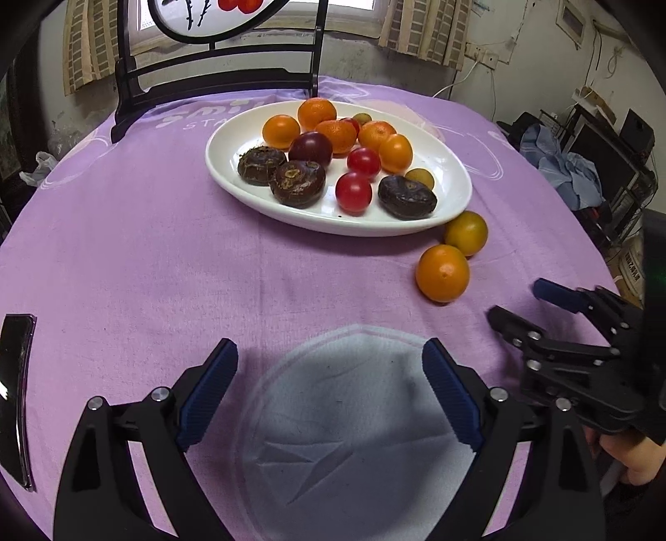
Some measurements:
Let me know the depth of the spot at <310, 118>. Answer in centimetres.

Maybe 25.0 cm.

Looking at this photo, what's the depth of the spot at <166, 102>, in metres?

Its depth is about 0.307 m.

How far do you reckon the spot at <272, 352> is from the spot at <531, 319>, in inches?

approx 8.1 in

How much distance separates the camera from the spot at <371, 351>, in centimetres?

That's 14.0 cm.

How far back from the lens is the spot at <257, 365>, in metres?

0.127 m.

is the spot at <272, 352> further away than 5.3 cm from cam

yep

